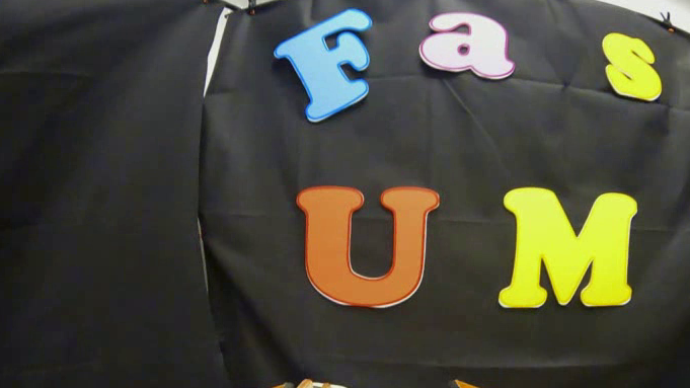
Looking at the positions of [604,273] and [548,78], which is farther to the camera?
[548,78]

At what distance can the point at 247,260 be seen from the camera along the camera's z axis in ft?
2.451

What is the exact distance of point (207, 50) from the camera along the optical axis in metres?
0.795

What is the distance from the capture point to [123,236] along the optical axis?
576 millimetres

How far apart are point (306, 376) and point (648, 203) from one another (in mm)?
962

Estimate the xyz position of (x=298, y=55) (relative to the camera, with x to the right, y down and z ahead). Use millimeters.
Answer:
(-132, -425, 790)

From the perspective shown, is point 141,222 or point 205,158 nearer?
point 141,222

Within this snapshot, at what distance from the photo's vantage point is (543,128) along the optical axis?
1.967 feet

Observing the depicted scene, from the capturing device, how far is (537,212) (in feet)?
1.921

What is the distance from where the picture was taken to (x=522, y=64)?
62.6cm

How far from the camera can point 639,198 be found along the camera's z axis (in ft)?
1.674

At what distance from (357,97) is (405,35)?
0.768 ft

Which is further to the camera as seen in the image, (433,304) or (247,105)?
(247,105)

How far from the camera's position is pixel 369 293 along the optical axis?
675 mm

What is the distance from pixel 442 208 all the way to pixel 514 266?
0.686 ft

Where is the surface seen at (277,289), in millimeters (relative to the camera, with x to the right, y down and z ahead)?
(-165, 249, 722)

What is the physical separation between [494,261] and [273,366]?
2.040 feet

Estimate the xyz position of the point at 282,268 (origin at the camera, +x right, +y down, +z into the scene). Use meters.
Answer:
(-0.151, 0.195, 0.730)

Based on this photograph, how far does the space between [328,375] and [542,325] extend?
0.511 meters

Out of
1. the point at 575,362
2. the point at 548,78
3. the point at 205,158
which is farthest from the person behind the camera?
the point at 205,158

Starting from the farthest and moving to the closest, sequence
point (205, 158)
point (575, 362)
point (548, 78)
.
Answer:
point (205, 158) → point (548, 78) → point (575, 362)

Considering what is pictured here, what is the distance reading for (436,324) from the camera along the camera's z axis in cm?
61.0

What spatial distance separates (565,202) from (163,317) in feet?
3.106
